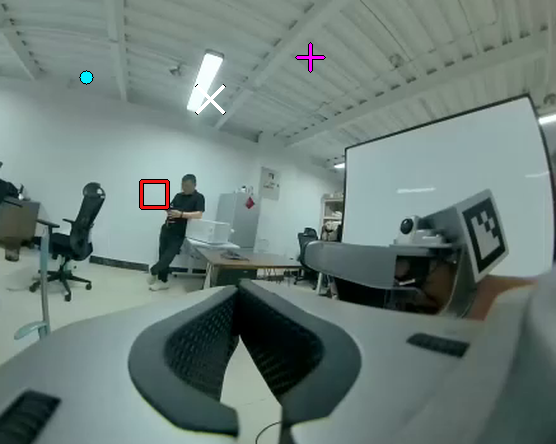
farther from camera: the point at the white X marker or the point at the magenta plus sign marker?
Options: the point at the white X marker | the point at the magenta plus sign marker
the point at the white X marker
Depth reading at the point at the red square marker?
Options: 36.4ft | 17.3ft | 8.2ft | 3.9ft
8.2ft
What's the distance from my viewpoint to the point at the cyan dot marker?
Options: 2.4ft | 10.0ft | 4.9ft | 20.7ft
4.9ft
